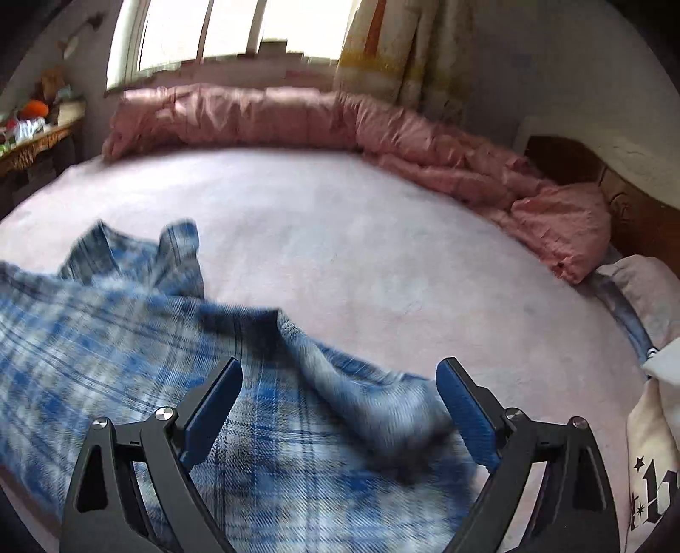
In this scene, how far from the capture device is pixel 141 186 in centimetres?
39.7

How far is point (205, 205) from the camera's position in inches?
13.92

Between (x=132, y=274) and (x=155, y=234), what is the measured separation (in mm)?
90

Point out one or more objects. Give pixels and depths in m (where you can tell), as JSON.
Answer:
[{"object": "collar", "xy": [140, 251], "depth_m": 0.242}, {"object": "pillow", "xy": [646, 289]}]

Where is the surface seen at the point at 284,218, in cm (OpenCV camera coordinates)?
(-7.7, -9.5, 35.2)

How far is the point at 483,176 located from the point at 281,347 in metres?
0.63

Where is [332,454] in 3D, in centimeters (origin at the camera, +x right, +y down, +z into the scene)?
(-0.4, 8.7, 11.5)

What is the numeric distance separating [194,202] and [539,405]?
0.52m

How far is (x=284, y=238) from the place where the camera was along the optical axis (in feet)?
1.02

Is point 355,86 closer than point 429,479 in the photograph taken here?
No

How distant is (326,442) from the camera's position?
12.0cm

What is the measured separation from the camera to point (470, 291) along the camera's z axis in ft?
0.95

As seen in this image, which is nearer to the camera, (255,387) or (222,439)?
(222,439)

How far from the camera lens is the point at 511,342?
0.756 ft

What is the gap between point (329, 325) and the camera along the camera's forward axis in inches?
8.43

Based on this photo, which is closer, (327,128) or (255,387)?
(255,387)

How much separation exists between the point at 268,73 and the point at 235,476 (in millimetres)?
1233

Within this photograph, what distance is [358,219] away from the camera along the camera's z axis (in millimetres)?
385
